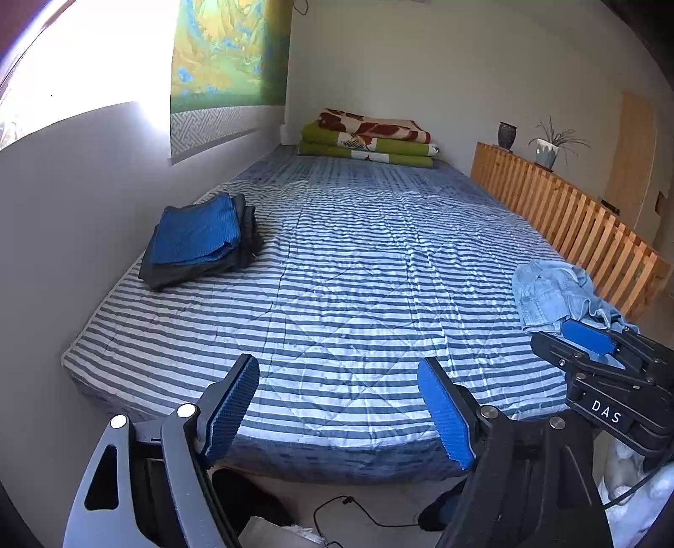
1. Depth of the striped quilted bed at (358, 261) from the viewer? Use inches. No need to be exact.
23
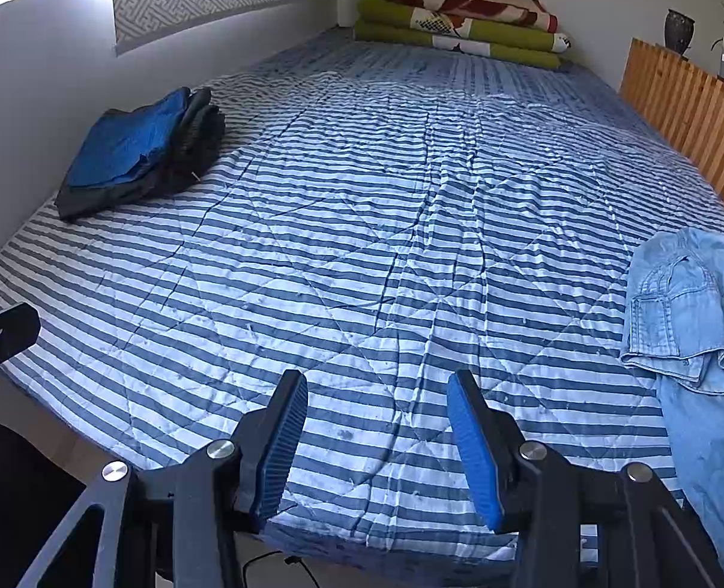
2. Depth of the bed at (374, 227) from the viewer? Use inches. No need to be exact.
17
